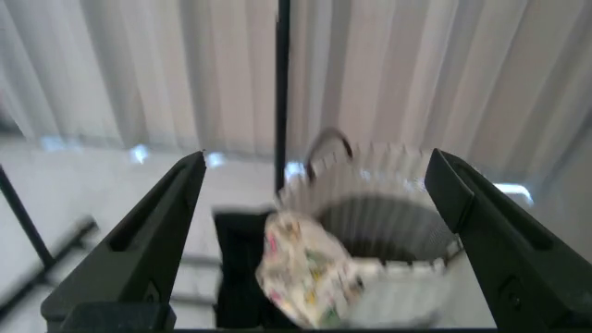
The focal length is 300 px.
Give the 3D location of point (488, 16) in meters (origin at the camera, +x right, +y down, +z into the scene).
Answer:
(0.709, -0.550, 1.073)

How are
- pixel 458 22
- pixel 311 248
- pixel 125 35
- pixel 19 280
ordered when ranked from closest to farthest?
pixel 311 248 → pixel 19 280 → pixel 458 22 → pixel 125 35

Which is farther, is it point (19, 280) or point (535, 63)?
point (535, 63)

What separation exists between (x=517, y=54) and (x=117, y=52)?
5.436 ft

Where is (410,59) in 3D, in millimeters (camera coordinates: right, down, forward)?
(462, -428, 1183)

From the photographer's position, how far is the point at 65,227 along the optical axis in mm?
1013

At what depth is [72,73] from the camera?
1423mm

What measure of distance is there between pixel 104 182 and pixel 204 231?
52.8 cm

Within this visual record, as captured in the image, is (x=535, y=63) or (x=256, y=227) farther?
(x=535, y=63)

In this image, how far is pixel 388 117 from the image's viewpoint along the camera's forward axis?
132.2cm

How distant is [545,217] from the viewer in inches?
41.93

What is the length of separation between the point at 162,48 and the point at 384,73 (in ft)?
3.158

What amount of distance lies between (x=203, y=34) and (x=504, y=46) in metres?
1.183

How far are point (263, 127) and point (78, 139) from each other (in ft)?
3.070

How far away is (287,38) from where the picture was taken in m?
0.543

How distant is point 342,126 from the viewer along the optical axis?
1.380m

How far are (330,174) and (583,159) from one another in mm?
906

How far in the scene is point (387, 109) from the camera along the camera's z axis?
51.23 inches

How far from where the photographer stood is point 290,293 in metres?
0.460

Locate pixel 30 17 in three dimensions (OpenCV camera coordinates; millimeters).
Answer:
(-1156, -660, 1295)

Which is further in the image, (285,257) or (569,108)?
(569,108)

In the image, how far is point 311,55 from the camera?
120.4 centimetres

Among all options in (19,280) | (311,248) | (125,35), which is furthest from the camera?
(125,35)
